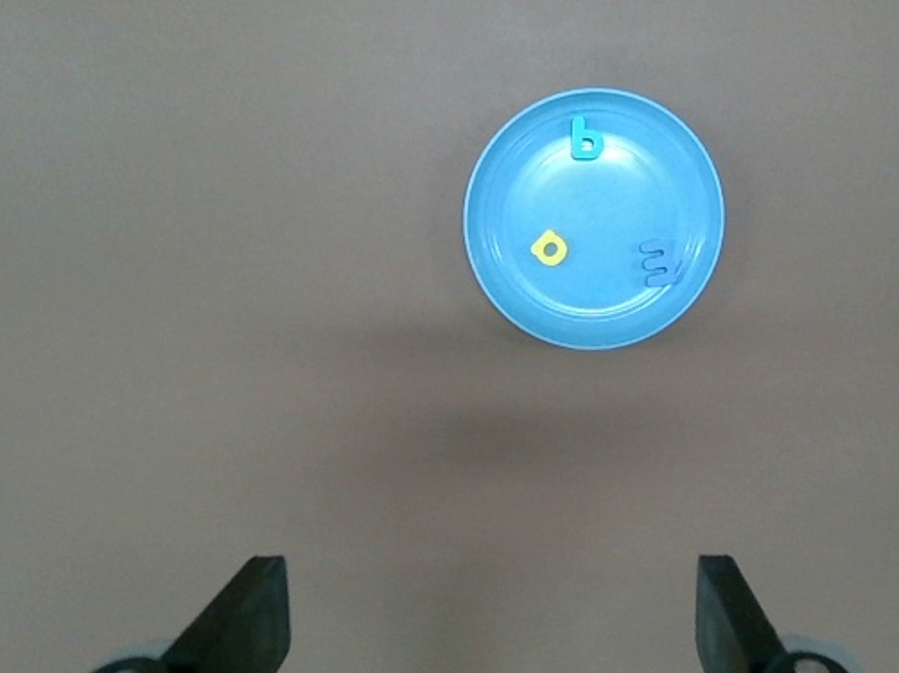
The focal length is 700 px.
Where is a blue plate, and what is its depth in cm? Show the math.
Location: (594, 201)
Opposite edges: (594, 88), (594, 349)
Span in pixels = 349 - 88 = 261 px
True span ≈ 19.7 cm
Distance = focal length × true span / span in pixels = 700 × 19.7 / 261 = 52.8 cm
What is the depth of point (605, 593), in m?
0.612
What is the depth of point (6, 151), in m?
0.538
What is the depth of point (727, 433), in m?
0.584
